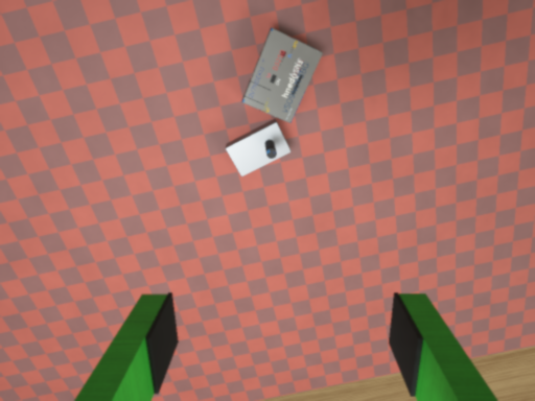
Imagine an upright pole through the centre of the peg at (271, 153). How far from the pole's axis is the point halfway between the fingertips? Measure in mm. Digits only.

26

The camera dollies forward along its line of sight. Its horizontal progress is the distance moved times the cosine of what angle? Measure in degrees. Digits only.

66

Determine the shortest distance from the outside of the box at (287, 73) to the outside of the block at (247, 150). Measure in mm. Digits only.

5

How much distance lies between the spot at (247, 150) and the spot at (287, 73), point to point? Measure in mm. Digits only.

100

